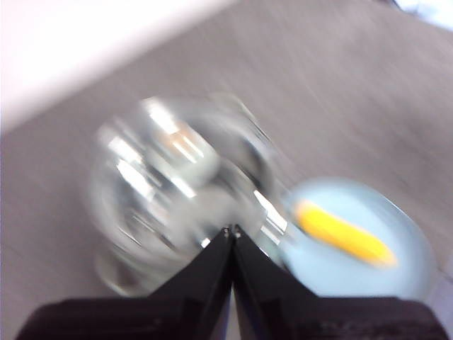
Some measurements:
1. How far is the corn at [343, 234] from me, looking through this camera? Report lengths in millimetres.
463 millimetres.
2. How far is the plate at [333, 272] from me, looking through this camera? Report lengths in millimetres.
453 millimetres.
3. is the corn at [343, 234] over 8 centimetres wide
No.
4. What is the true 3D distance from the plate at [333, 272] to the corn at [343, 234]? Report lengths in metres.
0.055 metres.
